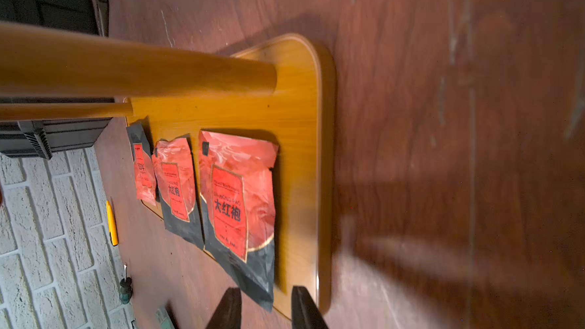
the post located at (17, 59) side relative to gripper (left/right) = Left.
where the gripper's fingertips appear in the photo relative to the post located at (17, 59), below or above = Below.
